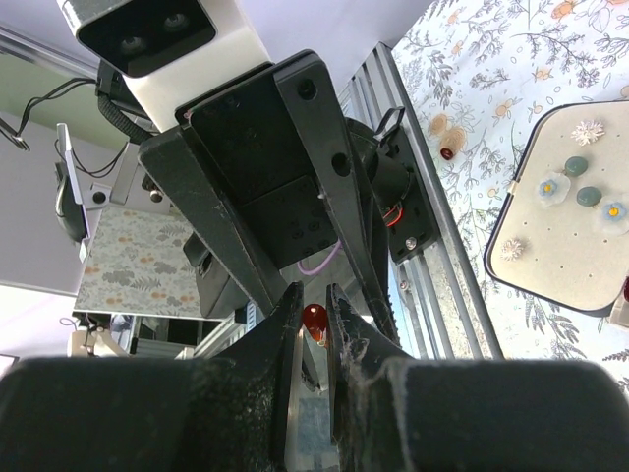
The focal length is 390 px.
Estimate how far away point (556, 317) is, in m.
0.309
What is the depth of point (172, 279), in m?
2.176
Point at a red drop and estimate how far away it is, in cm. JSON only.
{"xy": [315, 315], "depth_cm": 12.8}
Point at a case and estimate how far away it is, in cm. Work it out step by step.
Position in the image: (571, 265)
Opposite edges: (544, 298), (609, 102)
Span in the image = √((609 - 544)² + (298 - 102)²) = 206 px
True span ≈ 15.6 cm
Distance = focal length × true span / span in the image = 390 × 15.6 / 206 = 29.5 cm
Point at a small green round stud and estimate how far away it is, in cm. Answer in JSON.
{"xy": [588, 196], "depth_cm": 27.3}
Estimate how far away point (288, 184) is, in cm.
18.3
